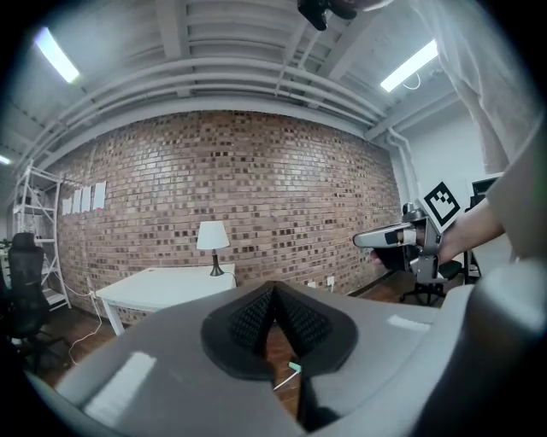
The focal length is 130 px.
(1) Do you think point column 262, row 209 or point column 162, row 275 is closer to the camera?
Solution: That's point column 162, row 275.
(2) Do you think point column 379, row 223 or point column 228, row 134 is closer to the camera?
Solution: That's point column 228, row 134.
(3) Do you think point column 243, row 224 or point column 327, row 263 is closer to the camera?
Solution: That's point column 243, row 224.
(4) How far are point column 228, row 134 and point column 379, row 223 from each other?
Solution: Close to 233.7 centimeters.
